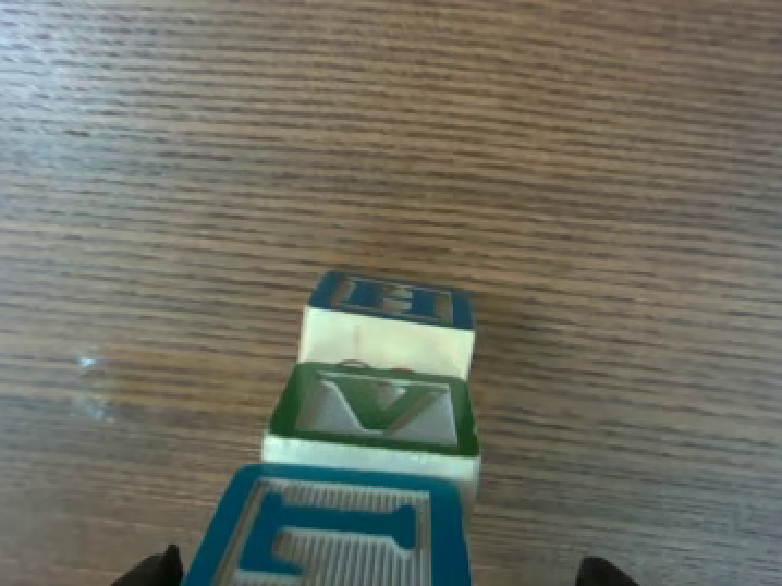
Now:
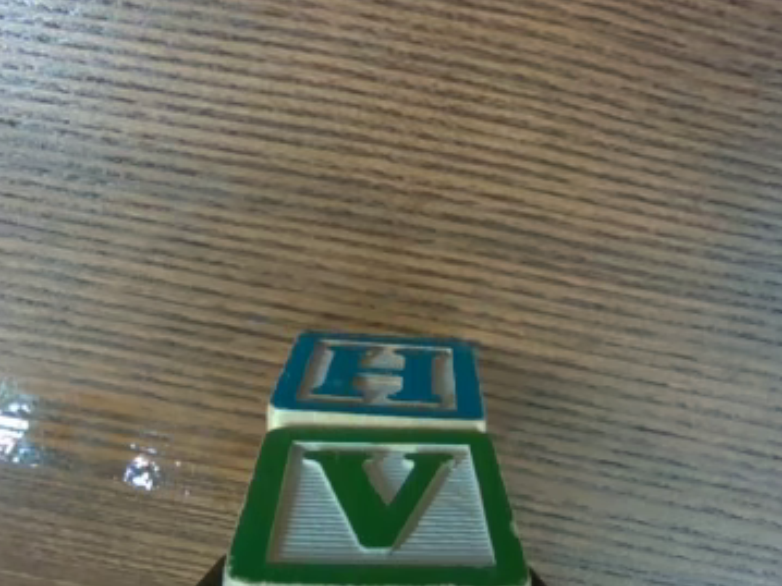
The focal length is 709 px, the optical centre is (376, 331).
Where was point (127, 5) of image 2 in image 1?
[169, 33]
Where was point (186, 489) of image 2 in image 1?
[239, 429]
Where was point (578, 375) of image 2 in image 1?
[556, 298]
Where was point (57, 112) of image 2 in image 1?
[119, 121]
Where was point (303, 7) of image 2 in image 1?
[304, 20]
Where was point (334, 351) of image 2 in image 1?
[356, 283]
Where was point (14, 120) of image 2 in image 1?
[86, 132]
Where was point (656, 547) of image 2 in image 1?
[645, 448]
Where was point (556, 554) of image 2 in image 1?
[558, 461]
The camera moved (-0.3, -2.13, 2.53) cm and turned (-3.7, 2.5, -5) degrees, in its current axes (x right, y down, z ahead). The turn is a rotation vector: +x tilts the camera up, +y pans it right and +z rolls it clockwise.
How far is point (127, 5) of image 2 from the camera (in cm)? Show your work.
In image 1: (169, 33)
Lens distortion: small
With the camera's turn undone = (169, 33) rotated by (3.7, -2.5, 5) degrees = (158, -46)
Parallax in y = -46 - 5 = -51 px
Pixels from centre = -46 - 331 = -377 px
Depth = (focal length * move down - pixels from centre * move ahead) / parallax = (709 * (-2.13) - (-377) * 2.53) / (-51) = (-1510.17 - (-953.81)) / (-51) = -556.36 / (-51) = 10.9 cm
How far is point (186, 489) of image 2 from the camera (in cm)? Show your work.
In image 1: (239, 429)
Lens distortion: small
With the camera's turn undone = (239, 429) rotated by (3.7, -2.5, 5) degrees = (202, 370)
Parallax in y = 370 - 489 = -119 px
Pixels from centre = 370 - 331 = 39 px
Depth = (focal length * move down - pixels from centre * move ahead) / parallax = (709 * (-2.13) - 39 * 2.53) / (-119) = (-1510.17 - 98.67) / (-119) = -1608.84 / (-119) = 13.5 cm
